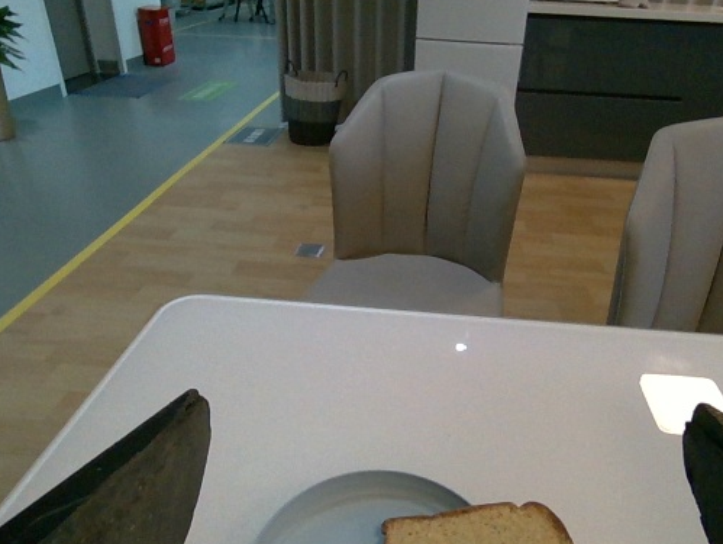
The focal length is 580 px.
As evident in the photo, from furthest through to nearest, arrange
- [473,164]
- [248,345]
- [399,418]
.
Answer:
[473,164], [248,345], [399,418]

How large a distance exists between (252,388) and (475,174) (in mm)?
752

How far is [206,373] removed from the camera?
67.3 cm

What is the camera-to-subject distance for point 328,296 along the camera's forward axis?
1.30 meters

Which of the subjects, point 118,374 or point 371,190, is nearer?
point 118,374

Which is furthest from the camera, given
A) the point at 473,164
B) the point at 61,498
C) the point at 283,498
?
the point at 473,164

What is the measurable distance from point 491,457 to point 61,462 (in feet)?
1.34

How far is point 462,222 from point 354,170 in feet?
0.87

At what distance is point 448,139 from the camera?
1203mm

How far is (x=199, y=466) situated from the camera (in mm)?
96

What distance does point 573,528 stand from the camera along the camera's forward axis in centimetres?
47.2

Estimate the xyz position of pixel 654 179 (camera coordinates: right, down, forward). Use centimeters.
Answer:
(51.4, -16.3, 99.2)

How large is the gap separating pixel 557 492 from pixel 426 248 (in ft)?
2.88

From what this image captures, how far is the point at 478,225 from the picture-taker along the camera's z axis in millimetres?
1236

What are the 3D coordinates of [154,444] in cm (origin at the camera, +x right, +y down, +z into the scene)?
(-2.9, 2.5, 8.2)

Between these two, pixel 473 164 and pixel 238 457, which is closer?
pixel 238 457

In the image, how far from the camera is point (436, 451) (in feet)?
1.82

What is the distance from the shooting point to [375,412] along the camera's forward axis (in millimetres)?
610

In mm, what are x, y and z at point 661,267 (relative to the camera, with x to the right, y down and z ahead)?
(551, -8, 1031)

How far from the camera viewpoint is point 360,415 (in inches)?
23.85

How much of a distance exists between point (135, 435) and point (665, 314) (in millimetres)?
1161

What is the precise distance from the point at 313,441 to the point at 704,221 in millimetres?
837

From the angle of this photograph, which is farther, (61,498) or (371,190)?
(371,190)
